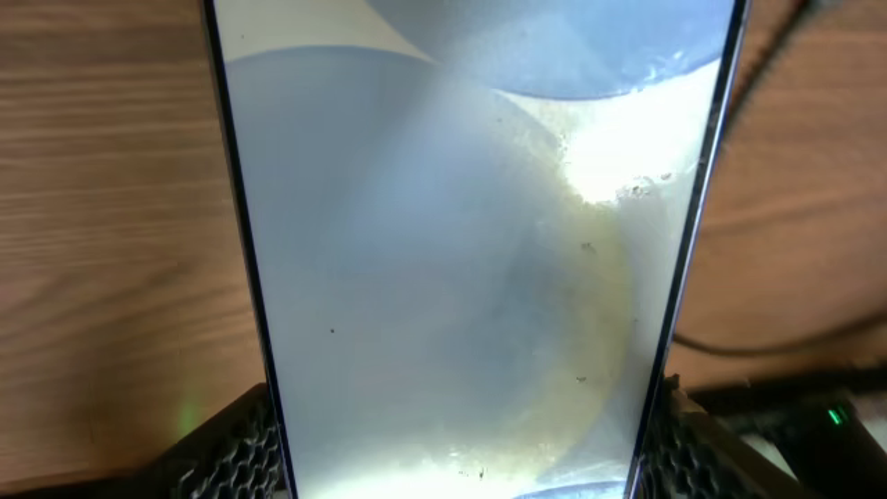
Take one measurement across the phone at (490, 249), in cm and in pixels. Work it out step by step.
Real span ≈ 7.6 cm
Edges: (244, 249), (690, 249)
Span in pixels = 690 - 244 = 446 px
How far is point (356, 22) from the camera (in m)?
0.064
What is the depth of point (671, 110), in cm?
6.8
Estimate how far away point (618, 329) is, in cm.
8.2
